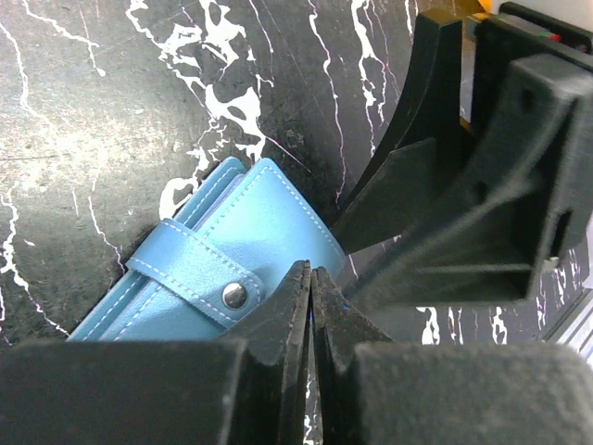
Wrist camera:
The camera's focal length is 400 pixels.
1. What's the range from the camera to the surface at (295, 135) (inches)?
around 8.0 in
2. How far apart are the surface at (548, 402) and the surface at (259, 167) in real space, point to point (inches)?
around 5.6 in
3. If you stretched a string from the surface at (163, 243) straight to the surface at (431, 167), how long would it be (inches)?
around 4.9 in
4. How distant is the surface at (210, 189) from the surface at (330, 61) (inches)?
around 4.2 in
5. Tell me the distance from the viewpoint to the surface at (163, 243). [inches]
around 5.5 in
